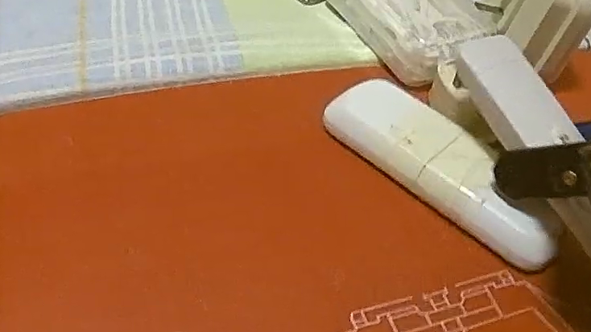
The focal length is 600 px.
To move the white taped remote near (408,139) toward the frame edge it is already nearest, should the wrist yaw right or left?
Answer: left
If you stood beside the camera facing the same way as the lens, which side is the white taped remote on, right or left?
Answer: right
